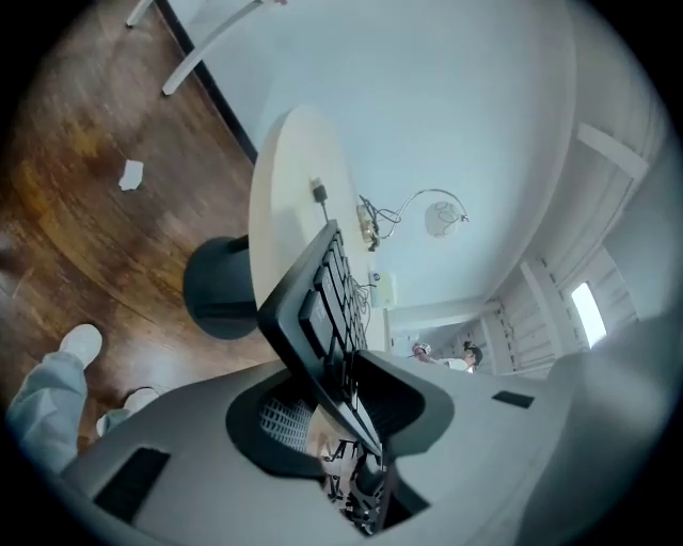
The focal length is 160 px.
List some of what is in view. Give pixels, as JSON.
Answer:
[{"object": "keyboard", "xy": [321, 304]}]

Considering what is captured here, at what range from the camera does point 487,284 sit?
6.778ft

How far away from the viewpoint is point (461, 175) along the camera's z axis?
3.124 ft

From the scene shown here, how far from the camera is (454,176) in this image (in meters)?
0.973

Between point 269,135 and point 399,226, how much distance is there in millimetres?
1462

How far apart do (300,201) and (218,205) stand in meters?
0.998

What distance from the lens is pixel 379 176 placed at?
108.4 cm

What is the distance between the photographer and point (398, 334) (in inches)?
132.35

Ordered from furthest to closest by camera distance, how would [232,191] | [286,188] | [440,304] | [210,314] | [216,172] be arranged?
[440,304] → [232,191] → [216,172] → [210,314] → [286,188]

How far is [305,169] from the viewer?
199 millimetres

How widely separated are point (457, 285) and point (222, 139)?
3.184 meters

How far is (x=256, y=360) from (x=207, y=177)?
45.70 inches

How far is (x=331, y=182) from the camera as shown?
310 millimetres

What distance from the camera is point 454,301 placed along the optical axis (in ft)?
8.539

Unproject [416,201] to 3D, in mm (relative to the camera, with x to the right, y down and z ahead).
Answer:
(633, -581, 1203)

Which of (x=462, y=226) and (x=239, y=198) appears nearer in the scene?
(x=239, y=198)

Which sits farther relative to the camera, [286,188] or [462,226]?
[462,226]

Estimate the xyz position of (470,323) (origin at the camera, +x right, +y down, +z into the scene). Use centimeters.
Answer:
(329.3, 134.6, 333.8)
